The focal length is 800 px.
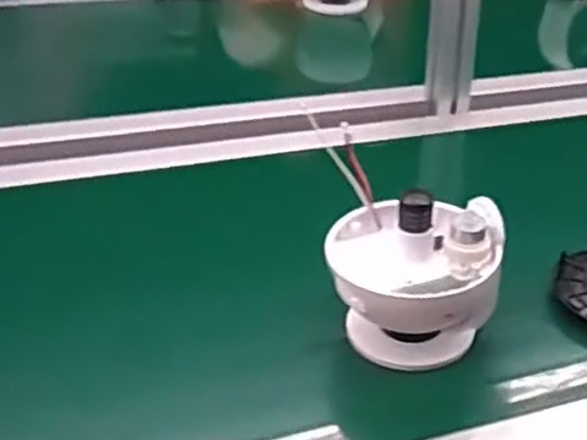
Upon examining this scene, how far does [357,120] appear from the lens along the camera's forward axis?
93.5 centimetres

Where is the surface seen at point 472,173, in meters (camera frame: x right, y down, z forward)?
(0.237, -0.060, 1.017)

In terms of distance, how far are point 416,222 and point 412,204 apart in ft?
0.04

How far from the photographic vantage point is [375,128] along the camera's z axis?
35.09 inches

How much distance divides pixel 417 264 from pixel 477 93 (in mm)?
458

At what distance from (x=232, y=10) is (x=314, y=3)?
509 mm

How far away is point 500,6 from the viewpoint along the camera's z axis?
1.43m

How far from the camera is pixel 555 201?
1.04m

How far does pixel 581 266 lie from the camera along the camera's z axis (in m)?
0.62

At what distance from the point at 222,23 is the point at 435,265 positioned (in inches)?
48.34

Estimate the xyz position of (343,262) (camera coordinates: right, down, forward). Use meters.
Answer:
(0.037, 0.029, 0.537)

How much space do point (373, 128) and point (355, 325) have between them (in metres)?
0.37

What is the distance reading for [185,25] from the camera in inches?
52.31

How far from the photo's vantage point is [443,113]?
35.02 inches

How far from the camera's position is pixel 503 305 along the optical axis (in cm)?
104.7

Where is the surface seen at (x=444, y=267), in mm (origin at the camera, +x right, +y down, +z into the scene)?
(104, 32, 529)

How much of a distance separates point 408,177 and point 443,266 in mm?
466

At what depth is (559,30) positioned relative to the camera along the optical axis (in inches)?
51.66
